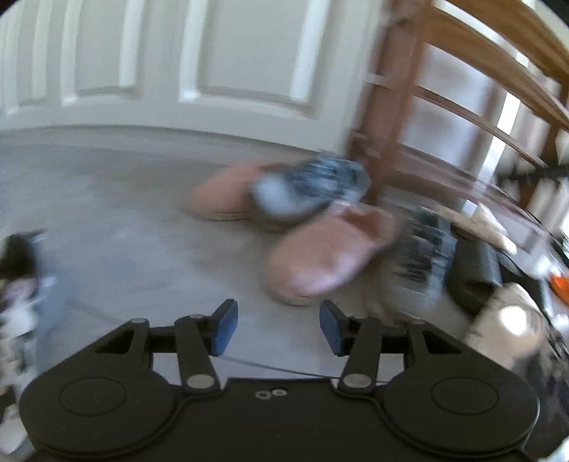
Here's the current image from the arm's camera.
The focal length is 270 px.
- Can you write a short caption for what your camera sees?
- A black gripper reaches over a grey floor scattered with shoes, near a white panelled door and a wooden rack.
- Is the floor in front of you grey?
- Yes, the floor is grey.
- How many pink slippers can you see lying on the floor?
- There are two pink slippers on the floor.
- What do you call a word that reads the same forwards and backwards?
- A palindrome
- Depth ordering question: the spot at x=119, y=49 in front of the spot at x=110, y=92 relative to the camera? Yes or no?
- Yes
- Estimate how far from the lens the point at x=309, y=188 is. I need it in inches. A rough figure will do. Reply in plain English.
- The point at x=309, y=188 appears at a camera distance of 15 in.
